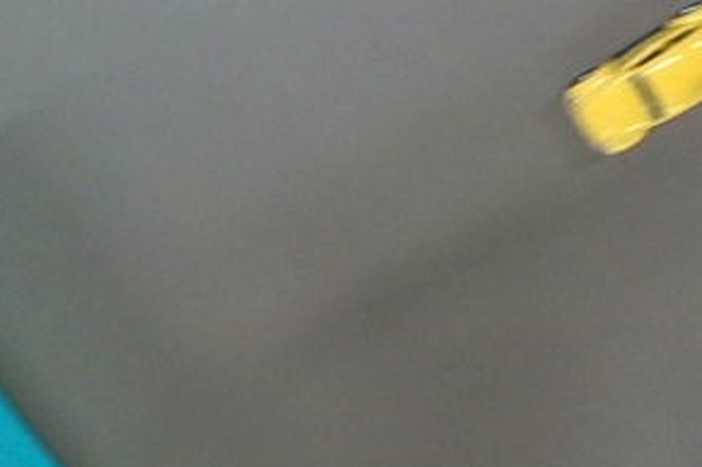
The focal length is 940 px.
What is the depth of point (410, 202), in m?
0.546
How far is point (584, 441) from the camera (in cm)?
60.2
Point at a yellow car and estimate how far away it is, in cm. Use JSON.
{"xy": [698, 49], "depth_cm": 49.6}
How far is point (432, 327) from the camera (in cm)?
56.9
